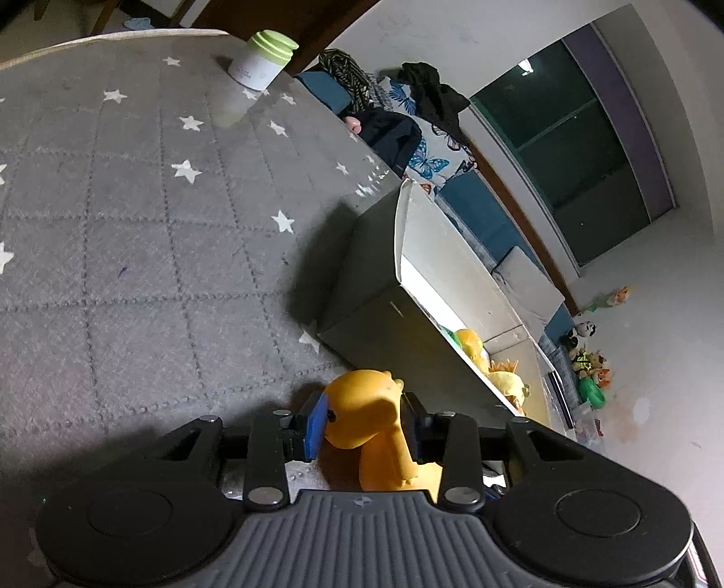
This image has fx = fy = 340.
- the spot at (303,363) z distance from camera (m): 0.21
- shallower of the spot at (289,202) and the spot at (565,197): spot at (289,202)
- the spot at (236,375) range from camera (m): 0.17
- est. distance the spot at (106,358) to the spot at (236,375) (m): 0.07
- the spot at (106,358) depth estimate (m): 0.12
